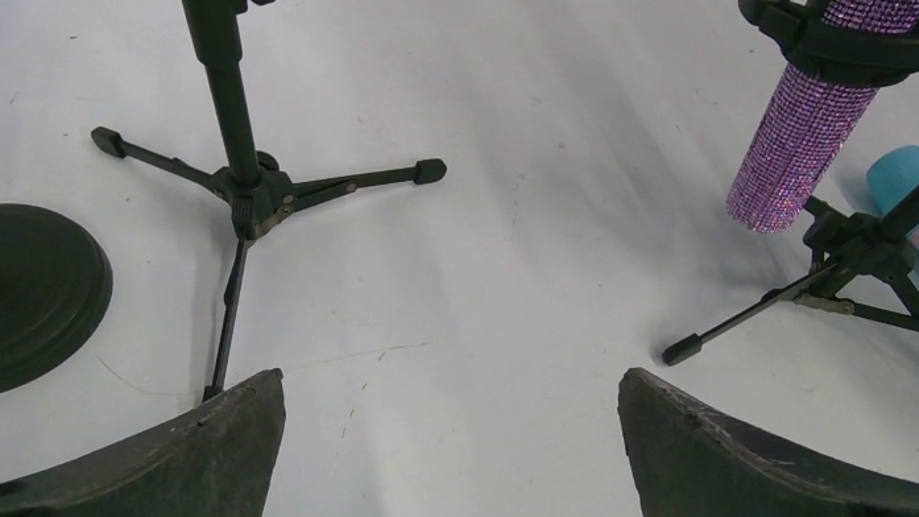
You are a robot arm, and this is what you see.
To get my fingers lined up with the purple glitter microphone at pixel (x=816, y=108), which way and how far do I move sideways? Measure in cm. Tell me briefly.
Estimate: 16.0 cm to the right.
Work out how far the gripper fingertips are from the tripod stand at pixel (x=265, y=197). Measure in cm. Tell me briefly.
About 20.0 cm from the tripod stand at pixel (x=265, y=197).
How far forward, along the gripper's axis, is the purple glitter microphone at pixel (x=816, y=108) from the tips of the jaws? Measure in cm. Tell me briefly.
Around 14.7 cm forward.
